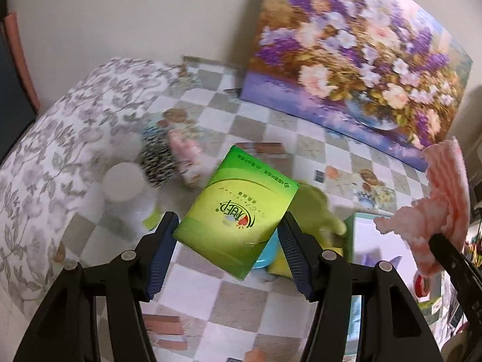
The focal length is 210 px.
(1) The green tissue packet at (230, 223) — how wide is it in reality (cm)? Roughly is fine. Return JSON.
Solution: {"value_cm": 4}
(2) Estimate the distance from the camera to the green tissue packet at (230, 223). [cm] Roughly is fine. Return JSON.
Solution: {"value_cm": 10}
